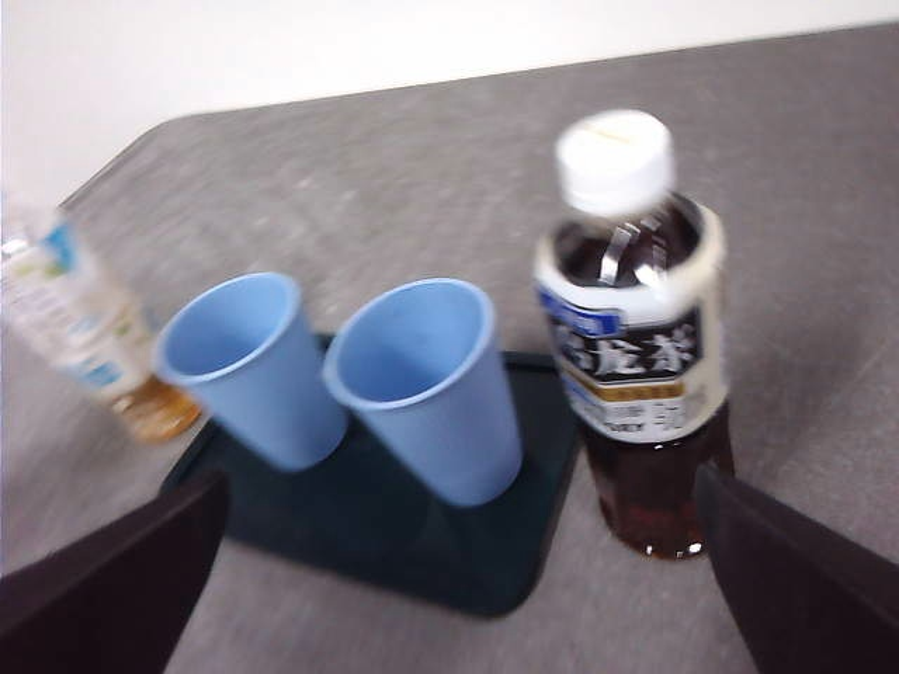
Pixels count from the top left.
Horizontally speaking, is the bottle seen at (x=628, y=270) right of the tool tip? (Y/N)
Y
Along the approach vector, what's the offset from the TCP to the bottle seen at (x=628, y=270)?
0.081m
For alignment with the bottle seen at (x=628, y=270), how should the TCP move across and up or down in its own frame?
right: 0.050m, up: 0.021m
